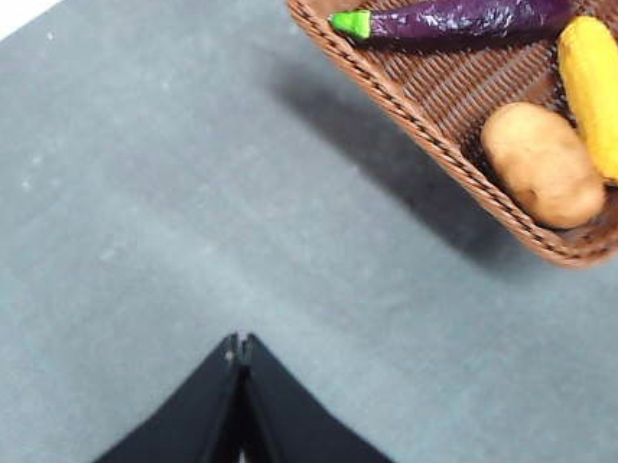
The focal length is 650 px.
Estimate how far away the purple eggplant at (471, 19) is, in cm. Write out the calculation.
True size ≈ 16.3 cm
Edges: (346, 36), (571, 7)
Apparent size = sqrt((571 - 346)^2 + (36 - 7)^2) = 227 px
Depth = focal length * true size / apparent size = 650 * 16.3 / 227 = 46.7 cm
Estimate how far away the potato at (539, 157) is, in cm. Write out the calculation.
True size ≈ 9.4 cm
Edges: (509, 104), (577, 225)
Apparent size = sqrt((577 - 509)^2 + (225 - 104)^2) = 139 px
Depth = focal length * true size / apparent size = 650 * 9.4 / 139 = 44.0 cm
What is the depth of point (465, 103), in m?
0.479
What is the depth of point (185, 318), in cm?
55.3
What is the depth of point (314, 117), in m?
0.648
